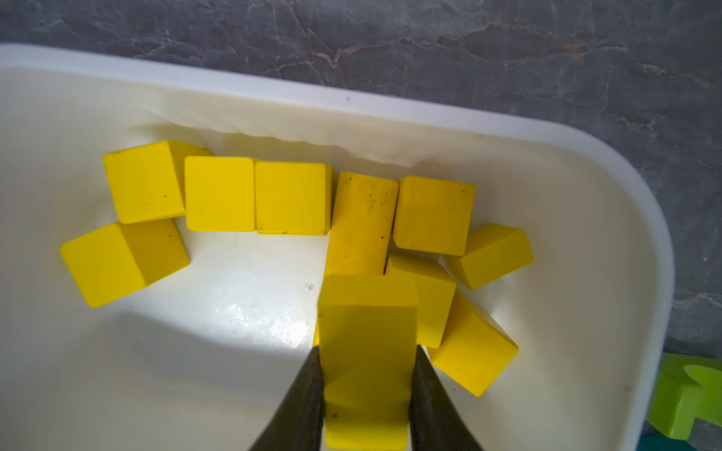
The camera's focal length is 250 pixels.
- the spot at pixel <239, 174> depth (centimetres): 11
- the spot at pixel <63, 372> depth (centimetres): 13
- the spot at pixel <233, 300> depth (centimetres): 15
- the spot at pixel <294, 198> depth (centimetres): 11
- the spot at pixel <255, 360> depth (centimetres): 15
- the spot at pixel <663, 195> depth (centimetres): 14
